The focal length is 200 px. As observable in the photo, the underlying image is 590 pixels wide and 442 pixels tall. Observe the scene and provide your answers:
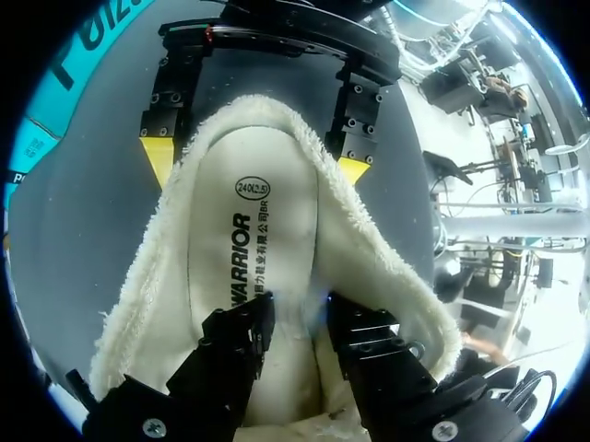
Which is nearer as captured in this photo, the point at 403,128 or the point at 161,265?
the point at 161,265

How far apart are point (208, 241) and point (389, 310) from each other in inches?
3.69

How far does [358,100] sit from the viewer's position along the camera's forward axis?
0.082 metres

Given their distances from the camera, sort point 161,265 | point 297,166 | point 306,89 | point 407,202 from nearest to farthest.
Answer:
point 161,265
point 297,166
point 306,89
point 407,202

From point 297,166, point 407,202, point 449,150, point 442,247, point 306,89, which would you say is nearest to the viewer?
point 297,166

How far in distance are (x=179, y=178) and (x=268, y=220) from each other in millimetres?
50

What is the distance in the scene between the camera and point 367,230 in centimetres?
8.2

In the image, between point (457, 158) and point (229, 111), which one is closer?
point (229, 111)

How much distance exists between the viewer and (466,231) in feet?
2.122

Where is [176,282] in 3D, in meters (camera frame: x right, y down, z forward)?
(-0.062, 0.027, 0.080)

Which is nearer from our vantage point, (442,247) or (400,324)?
(400,324)

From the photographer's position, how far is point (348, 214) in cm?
8.6

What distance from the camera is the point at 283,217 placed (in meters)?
0.099

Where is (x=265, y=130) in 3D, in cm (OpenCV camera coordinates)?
(-1.9, -5.0, 9.1)

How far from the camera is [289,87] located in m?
0.127

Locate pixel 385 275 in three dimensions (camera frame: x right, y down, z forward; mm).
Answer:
(36, 21, 76)

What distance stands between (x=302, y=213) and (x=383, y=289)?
5.4 centimetres

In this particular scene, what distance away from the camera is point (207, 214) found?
0.299ft

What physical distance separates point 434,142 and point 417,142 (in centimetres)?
171.8

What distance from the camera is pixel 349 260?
0.090m

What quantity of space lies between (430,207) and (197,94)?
237 mm

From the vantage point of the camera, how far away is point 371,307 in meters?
0.083
